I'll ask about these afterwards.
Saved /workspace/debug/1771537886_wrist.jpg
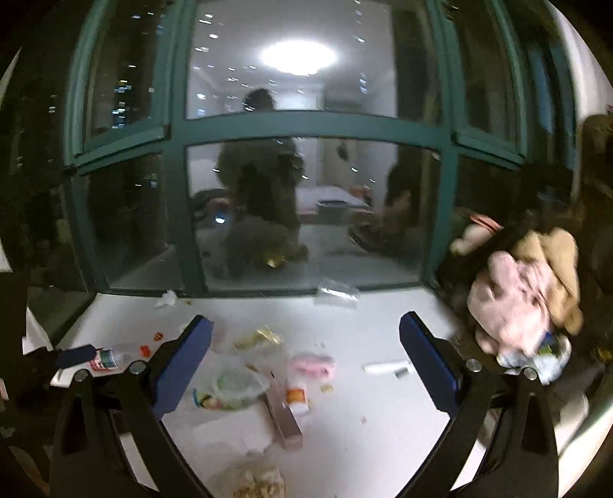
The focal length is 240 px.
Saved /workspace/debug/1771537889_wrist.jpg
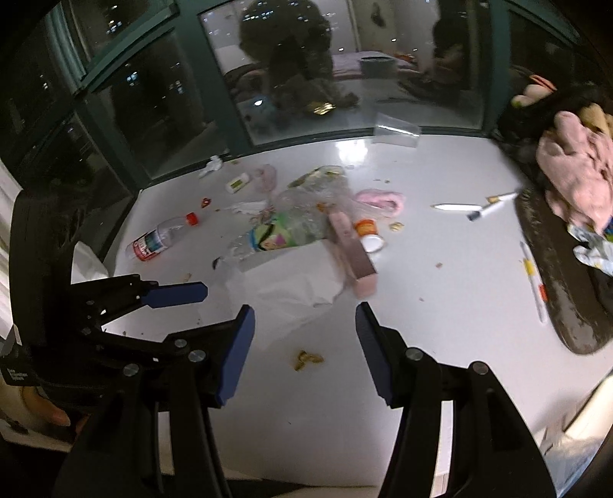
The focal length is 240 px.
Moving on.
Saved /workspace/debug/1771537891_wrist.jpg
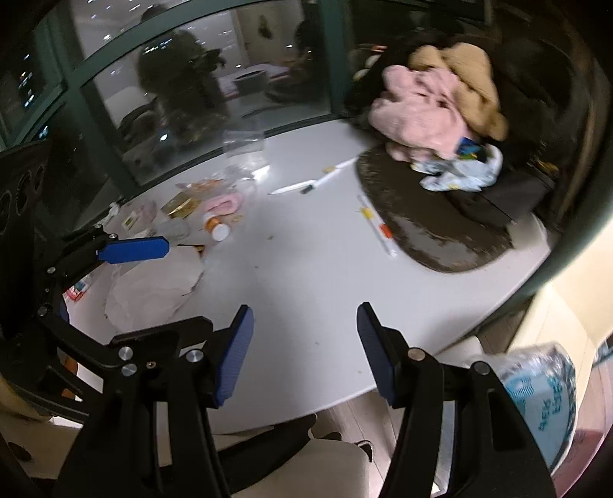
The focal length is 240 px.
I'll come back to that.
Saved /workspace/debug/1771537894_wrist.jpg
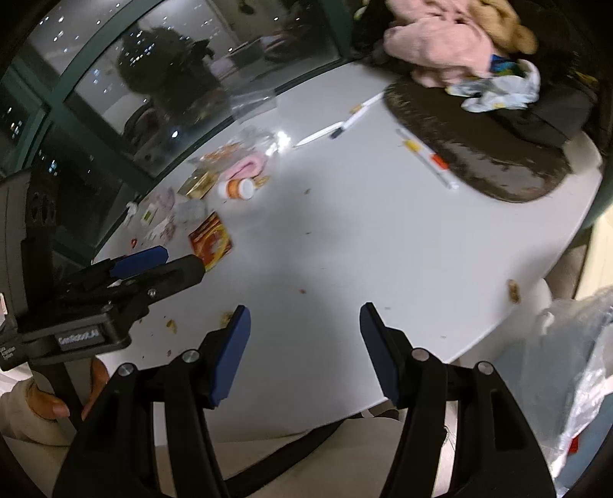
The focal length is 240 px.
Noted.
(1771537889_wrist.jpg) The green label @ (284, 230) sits 346 millimeters from the camera.
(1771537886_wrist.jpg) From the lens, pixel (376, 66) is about 488 millimeters away.
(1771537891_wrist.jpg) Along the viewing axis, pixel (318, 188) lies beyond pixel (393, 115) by 133 millimeters.
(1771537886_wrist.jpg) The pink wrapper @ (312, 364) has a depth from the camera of 483 millimeters.
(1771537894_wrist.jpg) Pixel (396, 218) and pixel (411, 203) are 35 millimeters apart.
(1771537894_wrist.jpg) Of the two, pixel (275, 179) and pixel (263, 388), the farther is pixel (275, 179).
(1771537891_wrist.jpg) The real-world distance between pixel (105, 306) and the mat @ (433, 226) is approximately 788 millimeters.
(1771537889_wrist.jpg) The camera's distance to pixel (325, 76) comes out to 491 millimeters.
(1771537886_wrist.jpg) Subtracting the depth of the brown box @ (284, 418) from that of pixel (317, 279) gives 448 millimeters.
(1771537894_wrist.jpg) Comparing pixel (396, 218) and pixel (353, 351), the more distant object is pixel (396, 218).
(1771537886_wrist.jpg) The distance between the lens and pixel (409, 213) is 694 millimeters.
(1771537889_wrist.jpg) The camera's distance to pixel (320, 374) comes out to 301 millimeters.
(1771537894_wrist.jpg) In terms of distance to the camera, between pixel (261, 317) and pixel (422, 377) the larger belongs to pixel (261, 317).
